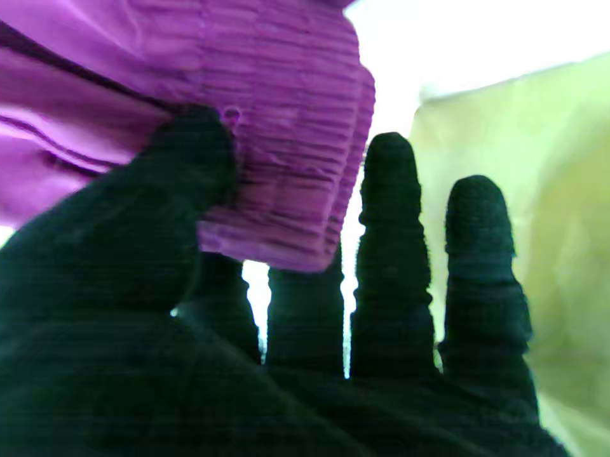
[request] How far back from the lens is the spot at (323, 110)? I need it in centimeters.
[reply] About 9.5 cm from the camera.
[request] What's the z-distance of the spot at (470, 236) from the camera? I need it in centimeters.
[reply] The spot at (470, 236) sits about 10.5 cm away.
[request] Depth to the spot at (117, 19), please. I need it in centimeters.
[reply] The depth is 8.3 cm.
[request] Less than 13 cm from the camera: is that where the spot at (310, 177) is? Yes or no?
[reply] yes
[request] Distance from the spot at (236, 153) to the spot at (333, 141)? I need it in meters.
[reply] Best guess: 0.027 m.
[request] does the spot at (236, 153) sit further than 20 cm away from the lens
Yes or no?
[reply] no
